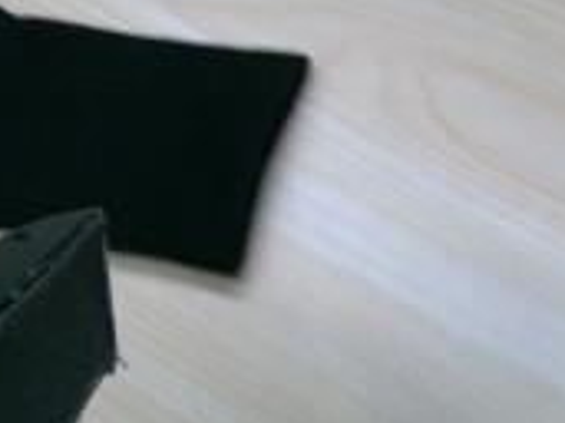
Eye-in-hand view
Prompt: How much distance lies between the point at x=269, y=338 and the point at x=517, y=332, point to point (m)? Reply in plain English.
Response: Measured point to point, the point at x=269, y=338 and the point at x=517, y=332 are 0.062 metres apart.

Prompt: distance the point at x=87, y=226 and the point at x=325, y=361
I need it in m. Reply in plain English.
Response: Going straight from the point at x=87, y=226 to the point at x=325, y=361 covers 0.097 metres.

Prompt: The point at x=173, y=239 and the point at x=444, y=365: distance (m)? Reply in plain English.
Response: Taking depth into account, the point at x=173, y=239 and the point at x=444, y=365 are 0.078 metres apart.

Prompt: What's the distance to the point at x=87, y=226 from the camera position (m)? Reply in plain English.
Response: Along the camera's viewing axis, the point at x=87, y=226 is 0.093 metres out.

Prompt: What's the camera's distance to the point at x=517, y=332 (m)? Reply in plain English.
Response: From the lens, the point at x=517, y=332 is about 0.175 metres away.

